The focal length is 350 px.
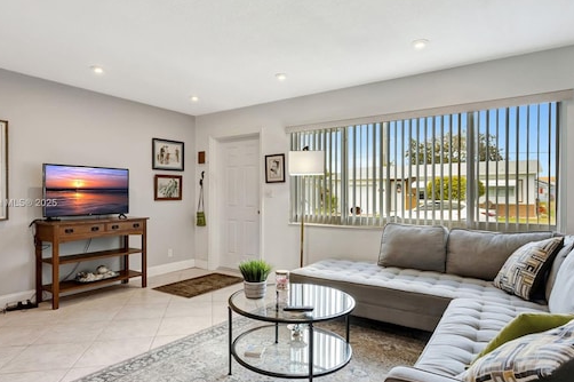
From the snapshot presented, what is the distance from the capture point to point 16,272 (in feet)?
11.5

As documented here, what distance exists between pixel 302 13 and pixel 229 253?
3724 mm

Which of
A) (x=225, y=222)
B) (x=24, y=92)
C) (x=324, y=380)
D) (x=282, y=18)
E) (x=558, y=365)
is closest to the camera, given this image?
(x=558, y=365)

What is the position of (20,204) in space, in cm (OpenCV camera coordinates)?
(-277, 14, 355)

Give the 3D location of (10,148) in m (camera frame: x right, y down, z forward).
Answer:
(-2.80, -0.43, 3.49)

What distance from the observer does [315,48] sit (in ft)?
9.88

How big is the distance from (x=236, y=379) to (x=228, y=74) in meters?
2.81

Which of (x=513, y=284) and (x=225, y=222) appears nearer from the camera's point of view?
(x=513, y=284)

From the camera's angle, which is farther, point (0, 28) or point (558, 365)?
point (0, 28)

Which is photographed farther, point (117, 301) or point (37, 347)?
point (117, 301)

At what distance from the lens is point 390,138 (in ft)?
12.6

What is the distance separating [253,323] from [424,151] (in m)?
2.39

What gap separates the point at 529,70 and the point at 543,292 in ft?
6.31

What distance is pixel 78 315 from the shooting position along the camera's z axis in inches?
128

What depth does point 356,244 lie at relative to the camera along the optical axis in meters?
4.00

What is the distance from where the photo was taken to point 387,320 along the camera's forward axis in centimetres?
276

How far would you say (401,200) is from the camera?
3.77 metres

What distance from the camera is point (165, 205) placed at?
16.5 feet

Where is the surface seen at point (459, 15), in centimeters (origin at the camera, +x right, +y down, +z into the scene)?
(117, -119, 247)

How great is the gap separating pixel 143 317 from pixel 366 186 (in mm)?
2670

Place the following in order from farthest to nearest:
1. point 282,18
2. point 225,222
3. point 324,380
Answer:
point 225,222 → point 282,18 → point 324,380

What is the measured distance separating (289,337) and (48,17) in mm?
2843

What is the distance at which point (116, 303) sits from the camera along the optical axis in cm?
360
